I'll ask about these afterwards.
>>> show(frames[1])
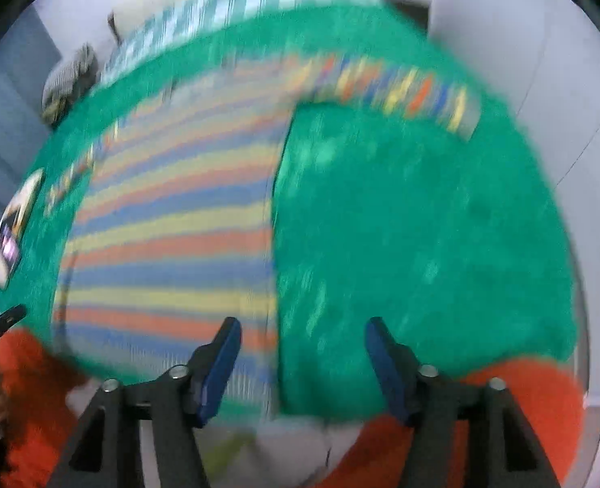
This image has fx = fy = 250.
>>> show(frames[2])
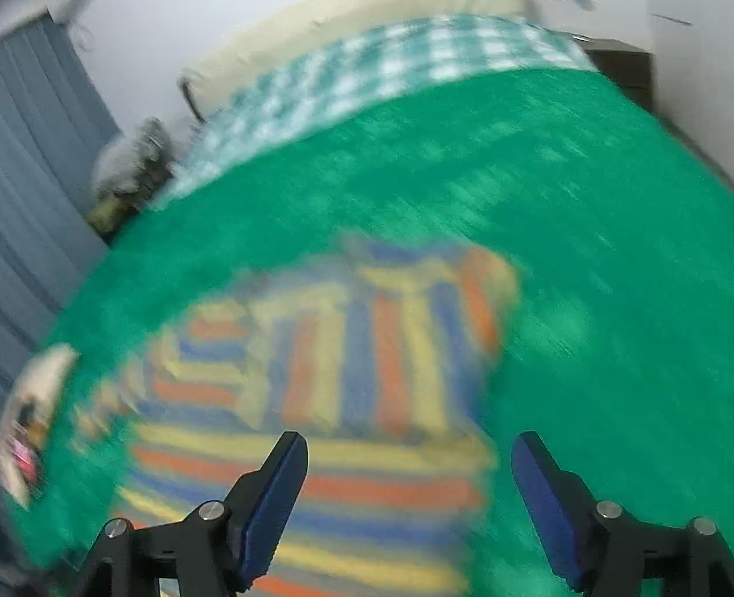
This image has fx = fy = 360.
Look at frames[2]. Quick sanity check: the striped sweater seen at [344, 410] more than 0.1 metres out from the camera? Yes
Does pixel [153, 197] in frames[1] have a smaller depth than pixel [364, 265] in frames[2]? Yes
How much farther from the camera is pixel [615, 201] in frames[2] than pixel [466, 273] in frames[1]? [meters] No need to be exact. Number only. 0.11
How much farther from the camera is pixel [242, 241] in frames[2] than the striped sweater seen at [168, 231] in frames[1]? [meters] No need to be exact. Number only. 0.31
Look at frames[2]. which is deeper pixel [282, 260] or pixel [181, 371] pixel [282, 260]
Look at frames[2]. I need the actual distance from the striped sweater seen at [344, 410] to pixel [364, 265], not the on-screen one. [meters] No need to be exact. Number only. 0.14
